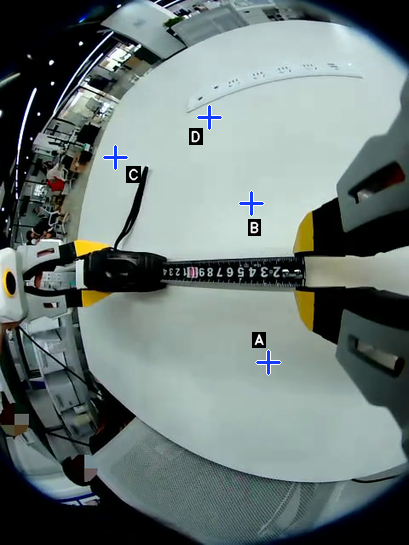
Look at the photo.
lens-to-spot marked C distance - 337mm
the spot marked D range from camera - 187mm
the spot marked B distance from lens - 156mm
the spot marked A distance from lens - 141mm
